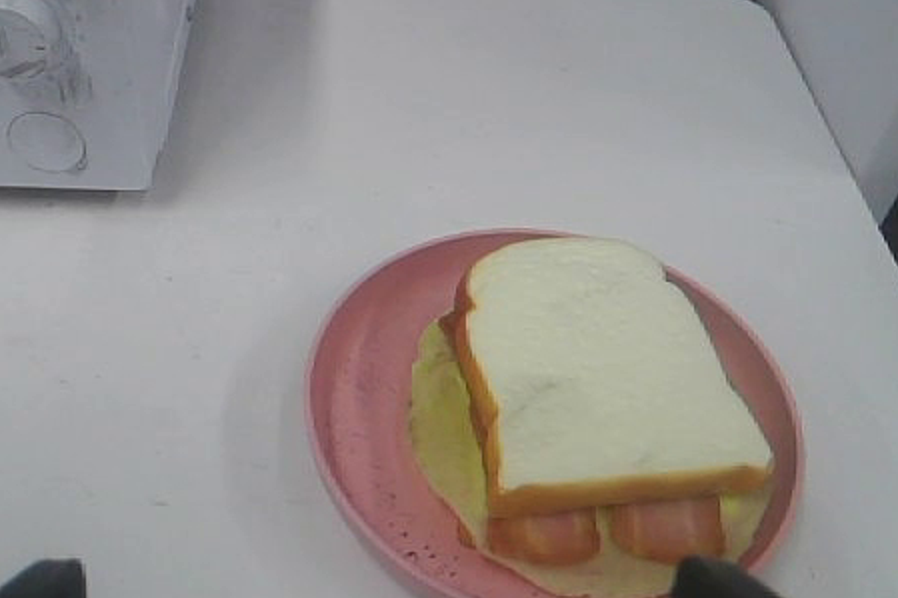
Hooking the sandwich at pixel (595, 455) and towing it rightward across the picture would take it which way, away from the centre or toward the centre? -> away from the centre
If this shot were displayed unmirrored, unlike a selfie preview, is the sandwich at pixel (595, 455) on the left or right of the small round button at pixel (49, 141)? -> right
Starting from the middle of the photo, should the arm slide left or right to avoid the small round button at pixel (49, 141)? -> right
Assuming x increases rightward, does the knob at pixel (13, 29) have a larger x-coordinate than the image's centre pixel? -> no
